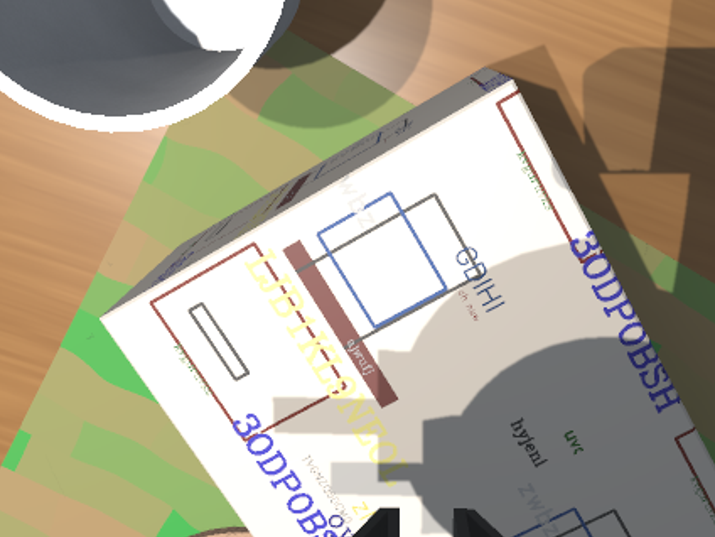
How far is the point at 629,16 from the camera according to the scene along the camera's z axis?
0.828 ft

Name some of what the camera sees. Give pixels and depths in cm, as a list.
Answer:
- box (432,363): 20.4 cm

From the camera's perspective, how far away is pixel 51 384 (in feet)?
0.975

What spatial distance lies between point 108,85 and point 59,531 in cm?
19.3

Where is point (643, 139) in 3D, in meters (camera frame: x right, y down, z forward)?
(0.091, -0.041, 0.262)

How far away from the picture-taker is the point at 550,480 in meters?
0.211

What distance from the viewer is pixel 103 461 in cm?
30.4

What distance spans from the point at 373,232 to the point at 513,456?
0.068m

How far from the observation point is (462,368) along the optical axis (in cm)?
20.4

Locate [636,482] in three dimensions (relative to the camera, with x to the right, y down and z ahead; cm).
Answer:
(7.1, 5.5, 21.0)

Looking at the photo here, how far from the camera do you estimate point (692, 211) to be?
0.876 feet

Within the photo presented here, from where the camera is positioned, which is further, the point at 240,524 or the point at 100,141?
the point at 240,524

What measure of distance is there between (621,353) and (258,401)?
0.297ft

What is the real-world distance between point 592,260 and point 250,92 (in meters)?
0.126

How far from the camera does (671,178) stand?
26.5 centimetres

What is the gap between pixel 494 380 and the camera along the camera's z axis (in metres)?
0.205
